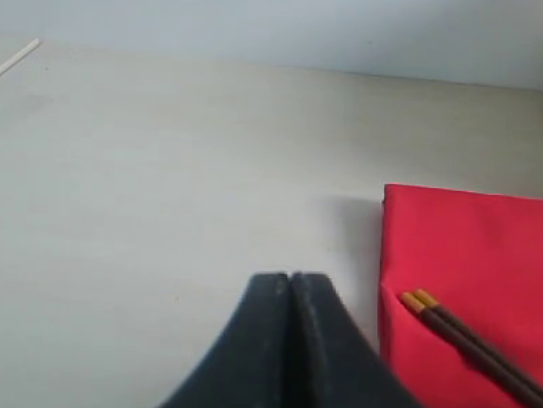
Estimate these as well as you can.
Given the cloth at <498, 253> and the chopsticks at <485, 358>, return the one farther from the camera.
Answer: cloth
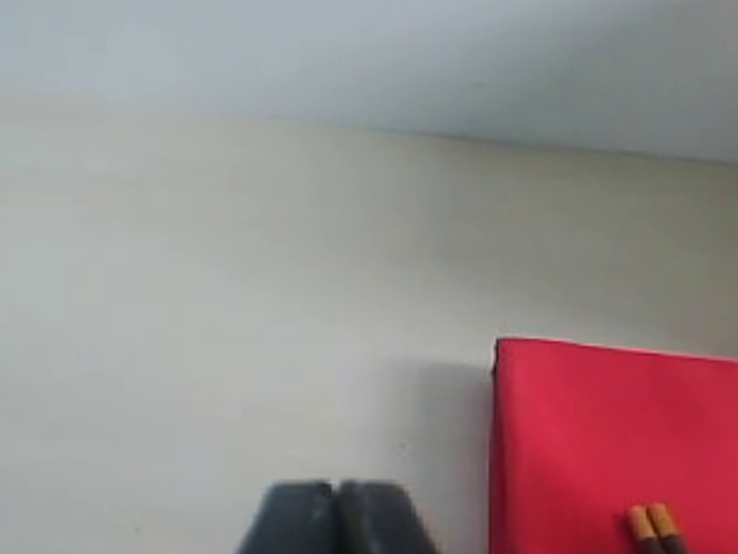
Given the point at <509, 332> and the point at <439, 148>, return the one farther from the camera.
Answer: point at <439, 148>
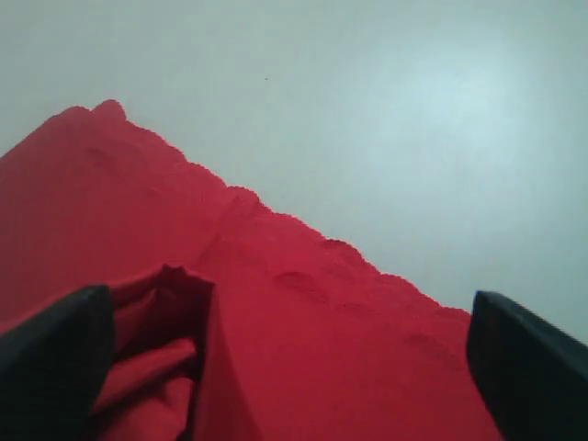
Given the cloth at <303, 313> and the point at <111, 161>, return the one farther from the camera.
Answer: point at <111, 161>
